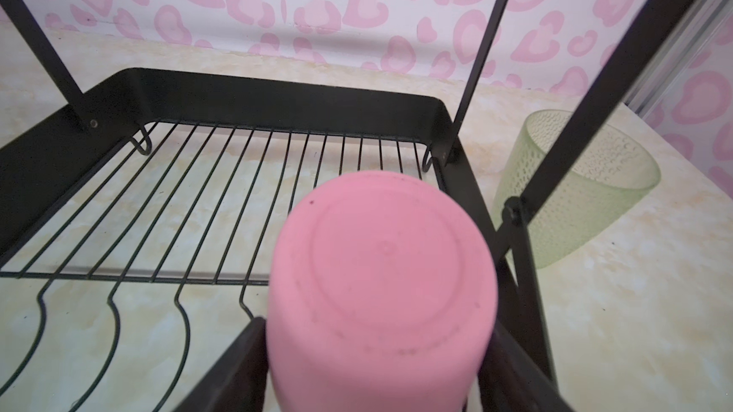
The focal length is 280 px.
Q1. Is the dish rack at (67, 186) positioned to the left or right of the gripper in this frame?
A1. left

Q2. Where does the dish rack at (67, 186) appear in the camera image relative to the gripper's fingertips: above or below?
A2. above

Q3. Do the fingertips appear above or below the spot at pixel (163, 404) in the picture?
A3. above

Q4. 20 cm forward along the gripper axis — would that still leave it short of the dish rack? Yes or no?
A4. no

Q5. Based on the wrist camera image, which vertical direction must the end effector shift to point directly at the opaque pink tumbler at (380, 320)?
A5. up

